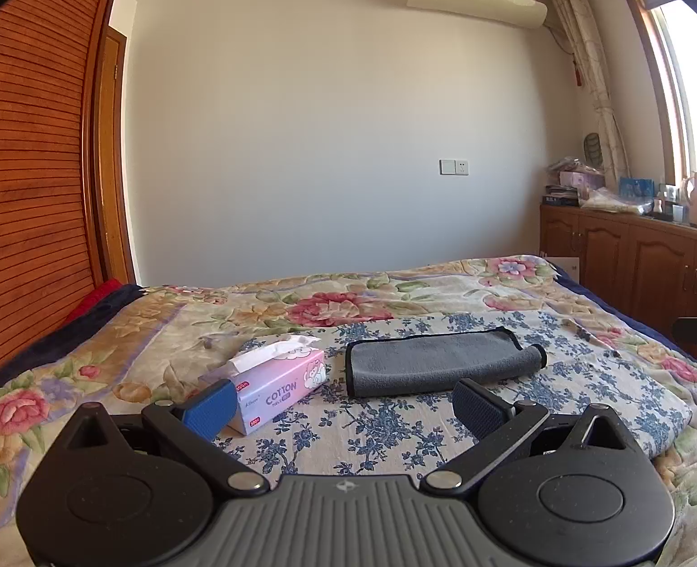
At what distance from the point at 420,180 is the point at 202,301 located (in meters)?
1.32

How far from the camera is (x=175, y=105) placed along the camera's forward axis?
5.105 feet

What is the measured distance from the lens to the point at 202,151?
64.84 inches

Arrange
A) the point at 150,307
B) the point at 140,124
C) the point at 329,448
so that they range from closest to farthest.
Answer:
1. the point at 329,448
2. the point at 150,307
3. the point at 140,124

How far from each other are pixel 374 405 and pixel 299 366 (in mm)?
109

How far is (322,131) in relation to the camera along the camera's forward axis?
1667mm

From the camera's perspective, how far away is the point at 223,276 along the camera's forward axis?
1835 millimetres

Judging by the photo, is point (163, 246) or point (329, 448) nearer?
point (329, 448)

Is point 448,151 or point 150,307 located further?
point 448,151

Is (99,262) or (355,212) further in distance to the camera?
(355,212)

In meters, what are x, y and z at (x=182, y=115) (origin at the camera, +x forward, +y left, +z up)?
(1.578, 0.943, 0.976)

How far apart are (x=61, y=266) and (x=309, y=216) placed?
129.7cm

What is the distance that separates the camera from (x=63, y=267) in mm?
652

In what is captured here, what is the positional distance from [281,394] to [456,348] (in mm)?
298

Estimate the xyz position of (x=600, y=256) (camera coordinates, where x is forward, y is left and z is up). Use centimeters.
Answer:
(129.6, -122.6, 15.4)

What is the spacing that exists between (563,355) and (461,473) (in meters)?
0.55

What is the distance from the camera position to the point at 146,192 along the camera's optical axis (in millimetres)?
1677

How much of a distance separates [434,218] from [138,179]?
174.7 centimetres

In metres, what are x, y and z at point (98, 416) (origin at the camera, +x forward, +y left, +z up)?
(0.072, 0.073, -0.037)

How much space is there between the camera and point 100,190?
784mm

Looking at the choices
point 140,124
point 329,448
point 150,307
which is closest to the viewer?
point 329,448

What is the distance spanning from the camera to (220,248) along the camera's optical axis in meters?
1.79

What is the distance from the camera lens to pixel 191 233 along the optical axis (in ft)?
5.77
